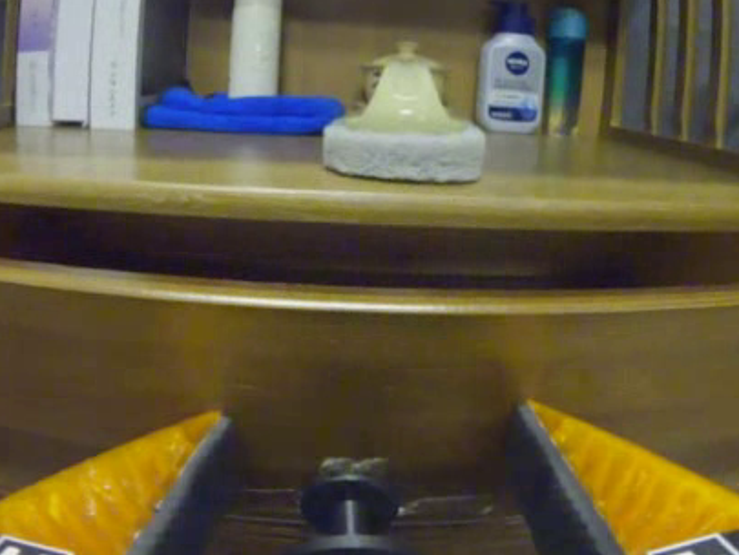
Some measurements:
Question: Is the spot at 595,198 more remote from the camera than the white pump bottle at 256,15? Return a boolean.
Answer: False

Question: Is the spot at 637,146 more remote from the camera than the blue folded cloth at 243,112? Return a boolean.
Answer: True

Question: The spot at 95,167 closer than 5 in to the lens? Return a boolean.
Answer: False

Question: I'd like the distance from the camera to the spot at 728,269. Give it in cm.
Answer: 28.5 cm

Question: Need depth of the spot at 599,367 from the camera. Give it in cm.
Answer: 14.5 cm

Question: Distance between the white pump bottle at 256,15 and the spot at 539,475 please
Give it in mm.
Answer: 469 mm

